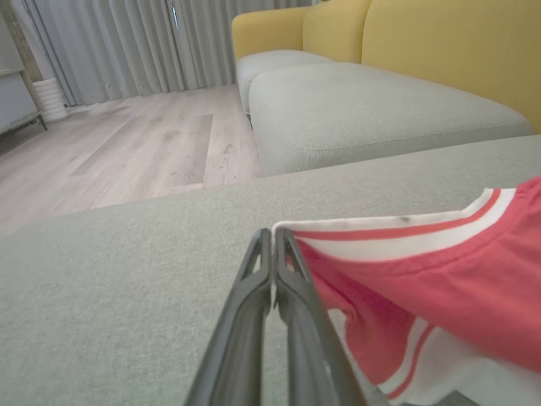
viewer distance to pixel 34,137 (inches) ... 84
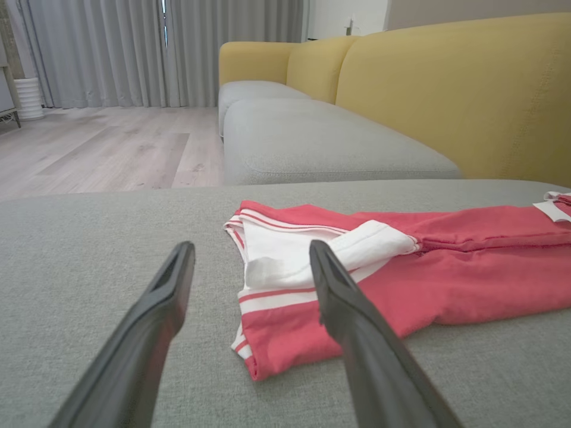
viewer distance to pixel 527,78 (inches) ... 26
